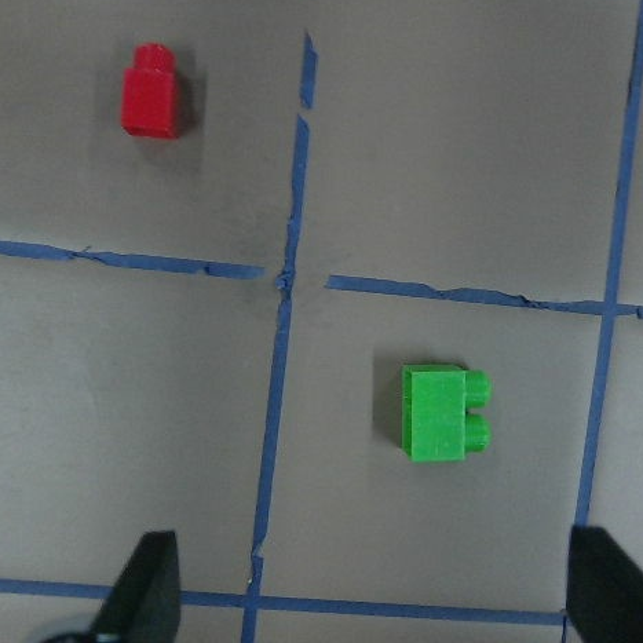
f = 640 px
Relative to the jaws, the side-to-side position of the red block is 124 mm to the left.
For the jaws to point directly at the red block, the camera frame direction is up.
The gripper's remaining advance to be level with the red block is 270 mm.
